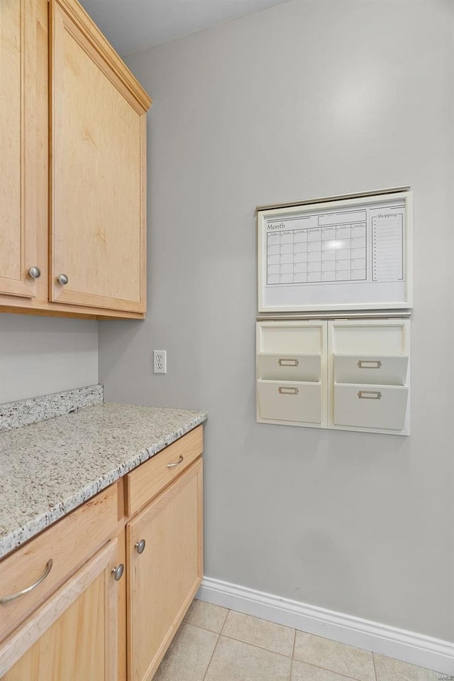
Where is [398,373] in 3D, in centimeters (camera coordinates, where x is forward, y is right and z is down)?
(122, 63, 12)

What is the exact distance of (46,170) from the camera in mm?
1032

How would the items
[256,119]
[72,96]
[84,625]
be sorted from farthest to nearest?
[256,119] → [72,96] → [84,625]

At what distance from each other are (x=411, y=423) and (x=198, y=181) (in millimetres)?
1354

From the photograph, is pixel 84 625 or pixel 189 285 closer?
pixel 84 625

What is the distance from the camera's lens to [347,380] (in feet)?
4.20

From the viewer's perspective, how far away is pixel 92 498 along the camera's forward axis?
0.82 meters

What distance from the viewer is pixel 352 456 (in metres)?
1.32

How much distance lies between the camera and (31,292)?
0.99 metres

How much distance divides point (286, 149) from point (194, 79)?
58cm

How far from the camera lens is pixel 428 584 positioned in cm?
124

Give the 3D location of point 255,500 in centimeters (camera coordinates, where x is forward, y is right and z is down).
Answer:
(146, 13, 70)

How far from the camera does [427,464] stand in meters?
1.23

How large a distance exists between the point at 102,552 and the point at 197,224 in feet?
4.22

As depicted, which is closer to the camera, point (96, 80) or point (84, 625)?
point (84, 625)

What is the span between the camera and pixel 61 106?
1063 millimetres

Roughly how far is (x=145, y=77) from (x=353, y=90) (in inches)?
38.8

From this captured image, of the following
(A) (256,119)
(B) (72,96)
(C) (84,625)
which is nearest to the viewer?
(C) (84,625)

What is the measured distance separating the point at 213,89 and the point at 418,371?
1.48m

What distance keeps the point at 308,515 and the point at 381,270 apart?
40.5 inches

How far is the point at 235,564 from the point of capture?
1.50 meters

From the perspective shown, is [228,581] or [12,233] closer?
[12,233]

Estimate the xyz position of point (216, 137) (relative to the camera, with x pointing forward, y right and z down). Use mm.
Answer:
(1492, -46, -911)
